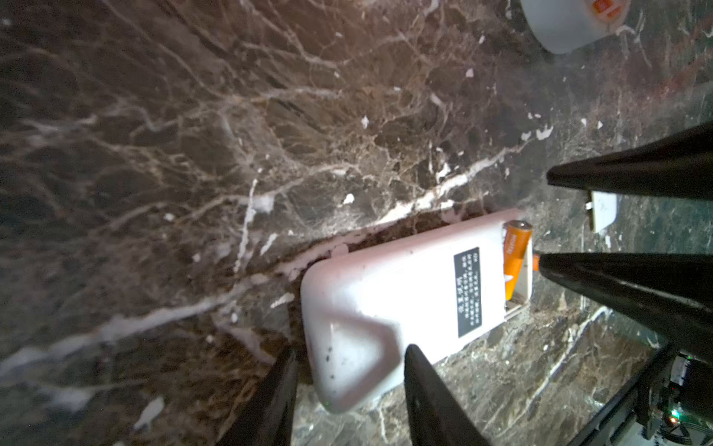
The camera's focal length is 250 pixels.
i need the depth for point [392, 227]
Answer in centimeters.

11.6

What's the 3D distance point [627, 229] to point [617, 300] in centimeters?

23.0

Is it point [627, 229] or point [517, 225] that's farther from the camera?

point [627, 229]

Checking: how far is point [194, 227] from my camera right now in centimeters?

8.0

